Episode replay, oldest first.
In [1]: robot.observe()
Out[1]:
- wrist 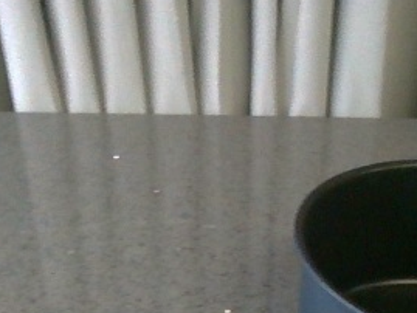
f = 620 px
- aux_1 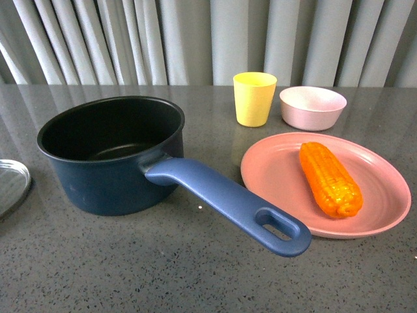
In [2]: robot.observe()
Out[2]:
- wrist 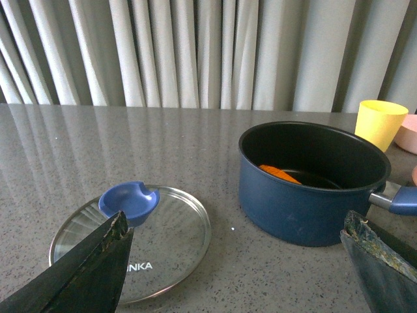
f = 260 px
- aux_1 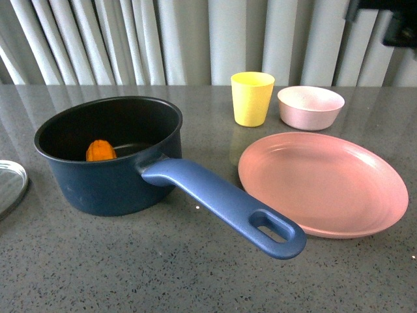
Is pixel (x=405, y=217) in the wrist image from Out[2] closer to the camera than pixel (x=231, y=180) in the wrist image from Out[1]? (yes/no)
yes
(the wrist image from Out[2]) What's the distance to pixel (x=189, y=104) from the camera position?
69.3 cm
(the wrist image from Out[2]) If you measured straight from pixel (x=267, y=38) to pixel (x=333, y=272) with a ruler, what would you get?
51.3 cm
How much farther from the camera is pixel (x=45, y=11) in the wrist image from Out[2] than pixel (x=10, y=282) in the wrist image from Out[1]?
17.7 cm
